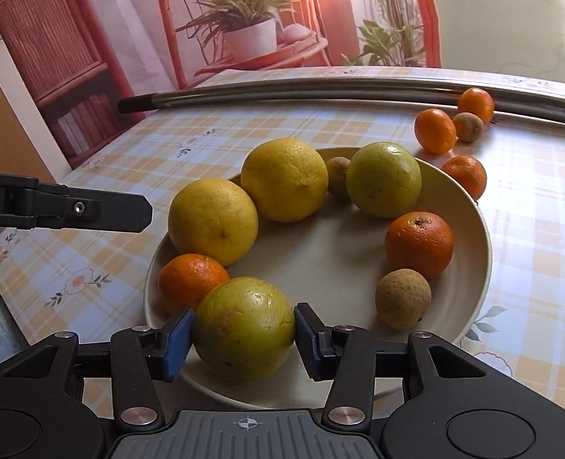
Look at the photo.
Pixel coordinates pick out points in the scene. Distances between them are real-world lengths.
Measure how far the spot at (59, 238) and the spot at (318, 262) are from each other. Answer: The 3D distance between the spot at (59, 238) and the spot at (318, 262) comes to 281 millimeters.
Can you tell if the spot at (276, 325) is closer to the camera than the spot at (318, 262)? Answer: Yes
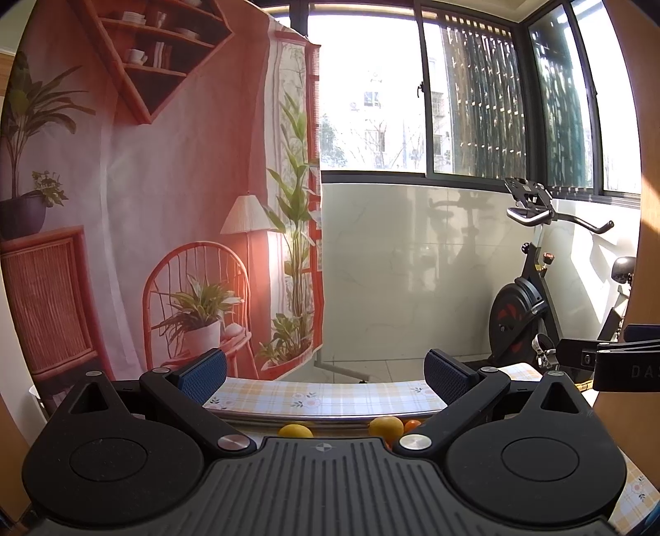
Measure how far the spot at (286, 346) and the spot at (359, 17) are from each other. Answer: The 3D distance between the spot at (286, 346) and the spot at (359, 17) comes to 1884 millimeters.
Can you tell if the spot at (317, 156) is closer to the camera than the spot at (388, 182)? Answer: Yes
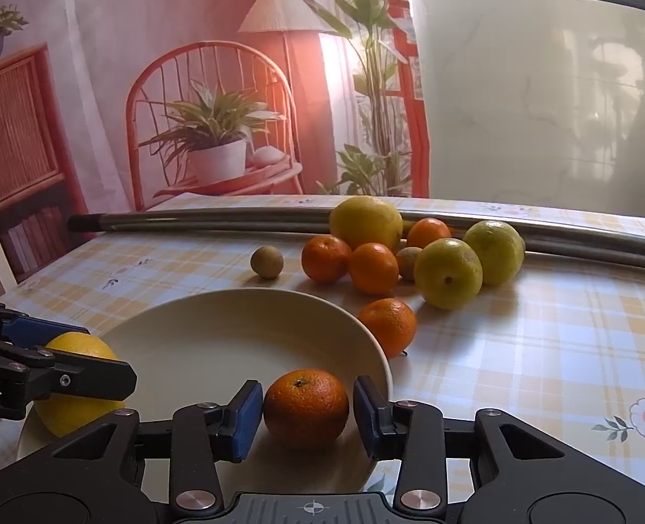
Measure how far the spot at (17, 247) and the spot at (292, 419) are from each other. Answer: The 3D distance between the spot at (17, 247) and the spot at (292, 419) comes to 771 millimeters.
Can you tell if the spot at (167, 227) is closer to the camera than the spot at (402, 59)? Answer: Yes
